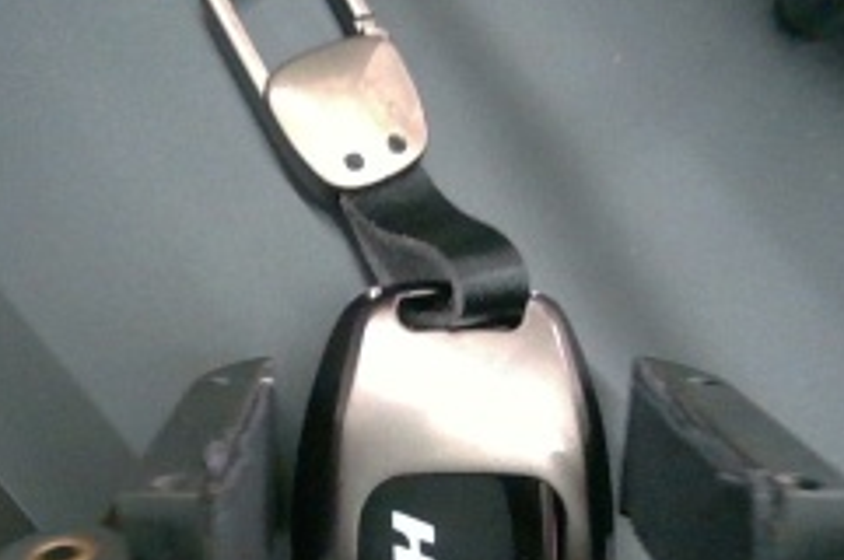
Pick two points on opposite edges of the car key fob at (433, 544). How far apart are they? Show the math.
Real size ≈ 3.5 cm
Endpoints: (295, 544), (607, 544)
Apparent size = 607 − 295 = 312 px
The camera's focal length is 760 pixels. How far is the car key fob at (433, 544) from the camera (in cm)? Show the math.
Distance = focal length × real size / apparent size = 760 × 3.5 / 312 = 8.5 cm
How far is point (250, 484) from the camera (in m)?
0.077
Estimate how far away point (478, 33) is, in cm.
11.8
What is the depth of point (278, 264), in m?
0.113
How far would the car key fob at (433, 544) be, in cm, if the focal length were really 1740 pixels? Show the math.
Distance = focal length × real size / apparent size = 1740 × 3.5 / 312 = 19.5 cm
